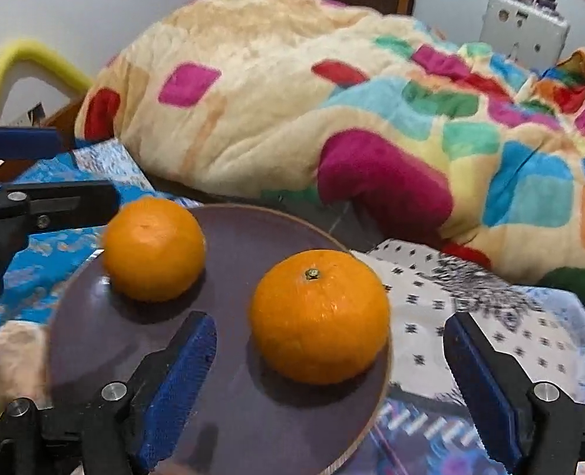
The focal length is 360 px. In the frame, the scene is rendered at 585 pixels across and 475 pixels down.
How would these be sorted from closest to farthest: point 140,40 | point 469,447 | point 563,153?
point 469,447, point 563,153, point 140,40

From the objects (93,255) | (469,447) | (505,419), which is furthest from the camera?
(93,255)

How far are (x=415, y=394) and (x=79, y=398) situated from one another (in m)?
0.181

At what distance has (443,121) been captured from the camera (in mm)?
453

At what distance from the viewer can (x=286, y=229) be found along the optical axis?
0.786ft

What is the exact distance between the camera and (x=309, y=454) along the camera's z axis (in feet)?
0.467

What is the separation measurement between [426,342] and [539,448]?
151mm

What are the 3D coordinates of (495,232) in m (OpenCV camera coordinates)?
(0.231, -0.004, 0.372)

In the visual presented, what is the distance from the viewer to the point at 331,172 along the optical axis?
376mm

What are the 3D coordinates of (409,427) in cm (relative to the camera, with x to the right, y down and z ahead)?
(5.8, 9.9, 16.3)

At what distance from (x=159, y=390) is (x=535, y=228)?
0.416 metres

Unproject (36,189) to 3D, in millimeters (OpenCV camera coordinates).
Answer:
(-91, -16, 104)

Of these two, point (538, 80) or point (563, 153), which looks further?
point (538, 80)

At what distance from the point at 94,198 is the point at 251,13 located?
25.36 inches

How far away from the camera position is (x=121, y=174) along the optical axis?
423 millimetres

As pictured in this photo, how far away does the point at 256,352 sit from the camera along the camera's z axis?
0.626 feet

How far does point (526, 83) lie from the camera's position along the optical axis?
685mm

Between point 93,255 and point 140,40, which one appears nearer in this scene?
point 93,255

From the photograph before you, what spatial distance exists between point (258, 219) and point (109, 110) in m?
0.508

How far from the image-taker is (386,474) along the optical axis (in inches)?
5.70

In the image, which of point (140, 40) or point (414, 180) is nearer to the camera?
point (414, 180)

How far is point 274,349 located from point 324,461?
0.181ft

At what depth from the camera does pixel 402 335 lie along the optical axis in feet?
0.656
